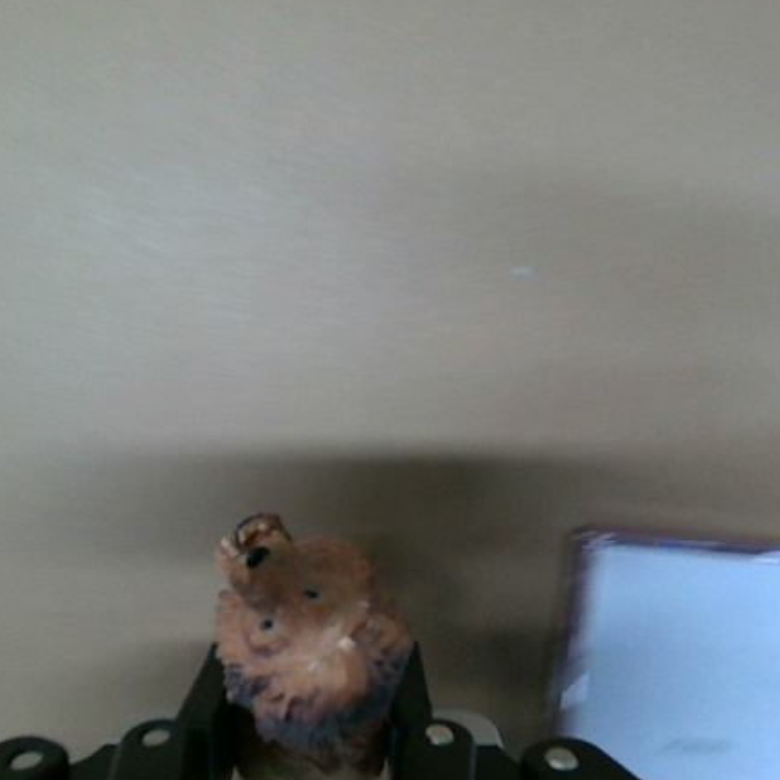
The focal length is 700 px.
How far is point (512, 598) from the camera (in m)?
0.206
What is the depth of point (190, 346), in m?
0.195
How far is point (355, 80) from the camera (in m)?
0.192
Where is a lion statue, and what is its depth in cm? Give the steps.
Pixel: (308, 656)
Opposite edges: (224, 678), (400, 678)
Span in pixels = 400 - 224 = 176 px
Physical span: about 3.4 cm
Depth = focal length * physical span / span in pixels = 700 * 3.4 / 176 = 13.5 cm
